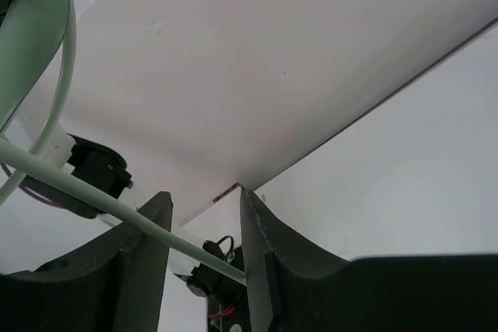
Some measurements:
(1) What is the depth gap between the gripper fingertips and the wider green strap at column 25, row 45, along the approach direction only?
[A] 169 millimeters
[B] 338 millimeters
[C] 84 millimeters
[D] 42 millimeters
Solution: [D] 42 millimeters
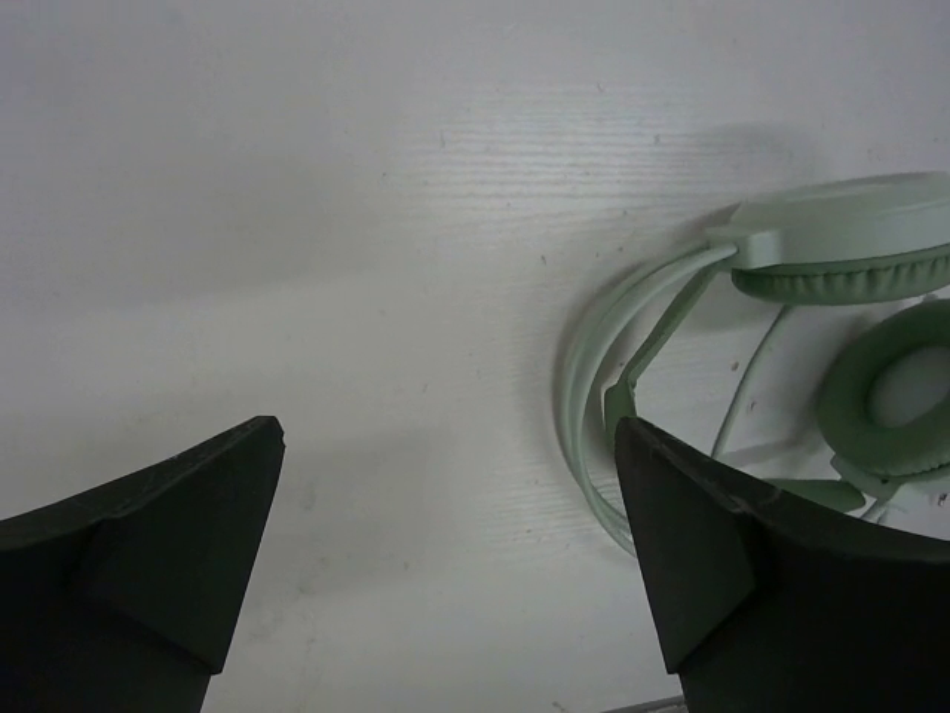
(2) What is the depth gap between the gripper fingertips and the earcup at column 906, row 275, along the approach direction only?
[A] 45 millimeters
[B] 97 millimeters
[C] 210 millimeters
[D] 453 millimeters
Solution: [B] 97 millimeters
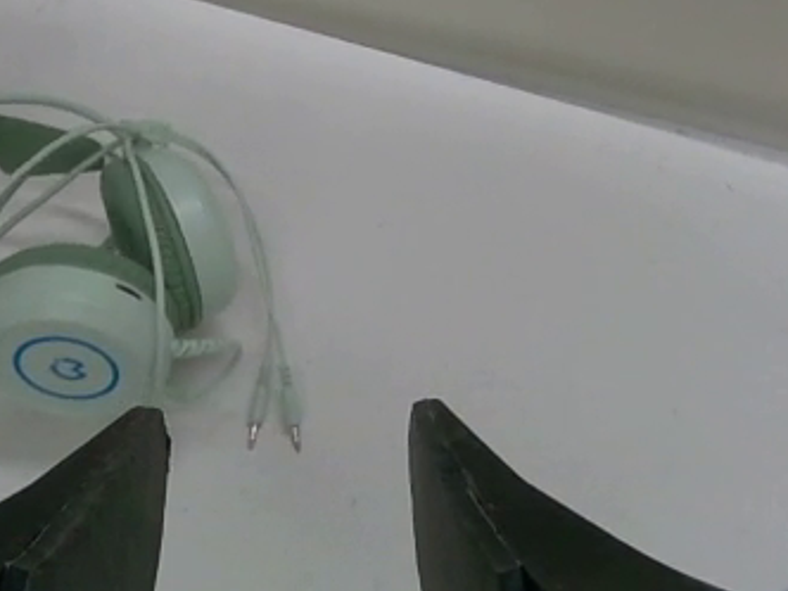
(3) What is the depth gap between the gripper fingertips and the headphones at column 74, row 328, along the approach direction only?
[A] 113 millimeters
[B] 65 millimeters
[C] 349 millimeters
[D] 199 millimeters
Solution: [D] 199 millimeters
